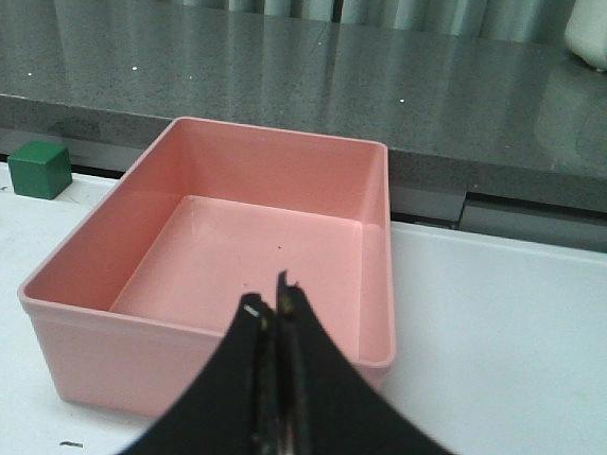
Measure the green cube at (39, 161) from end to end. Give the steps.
Real size ≈ 6.6 cm
Edge pixels: (39, 142), (39, 197)
Size in the image = 197 − 142 = 55 px
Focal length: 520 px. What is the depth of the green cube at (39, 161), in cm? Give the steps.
Depth = focal length × real size / size in the image = 520 × 6.6 / 55 = 62.4 cm
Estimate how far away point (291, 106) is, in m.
0.671
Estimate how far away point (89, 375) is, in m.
0.355
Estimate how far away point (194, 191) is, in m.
0.628
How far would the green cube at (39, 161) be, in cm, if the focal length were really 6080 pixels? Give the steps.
Depth = focal length × real size / size in the image = 6080 × 6.6 / 55 = 729.6 cm
